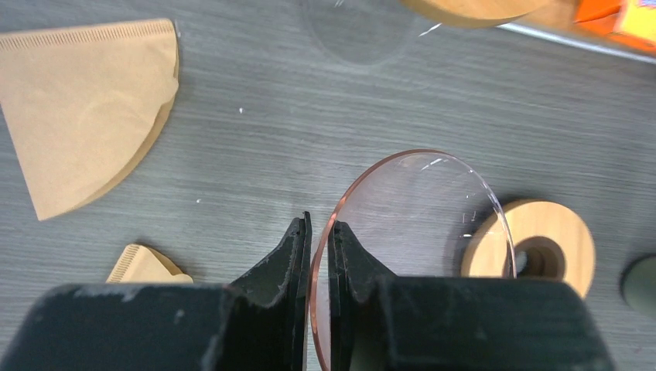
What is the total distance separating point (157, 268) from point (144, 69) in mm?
135

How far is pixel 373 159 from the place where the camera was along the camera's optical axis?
263 mm

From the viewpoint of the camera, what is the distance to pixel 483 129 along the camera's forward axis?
0.28 metres

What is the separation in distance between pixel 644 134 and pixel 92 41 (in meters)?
0.46

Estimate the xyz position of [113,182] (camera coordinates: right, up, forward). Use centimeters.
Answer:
(-14.5, 0.3, 22.4)

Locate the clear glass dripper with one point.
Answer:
[417,209]

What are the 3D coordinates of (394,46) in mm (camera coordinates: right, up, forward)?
(50, 106, 253)

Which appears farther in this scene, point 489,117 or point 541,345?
point 489,117

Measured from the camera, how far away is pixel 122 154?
214 millimetres

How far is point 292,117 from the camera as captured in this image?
0.25 meters

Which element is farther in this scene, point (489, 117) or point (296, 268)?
point (489, 117)

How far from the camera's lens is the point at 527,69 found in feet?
0.90

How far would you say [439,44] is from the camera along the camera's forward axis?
0.851ft

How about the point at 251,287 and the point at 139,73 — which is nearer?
the point at 251,287

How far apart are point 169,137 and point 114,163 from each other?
0.04m

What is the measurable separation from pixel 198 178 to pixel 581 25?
317mm

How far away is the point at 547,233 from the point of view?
0.27 m

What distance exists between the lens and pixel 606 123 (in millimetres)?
297
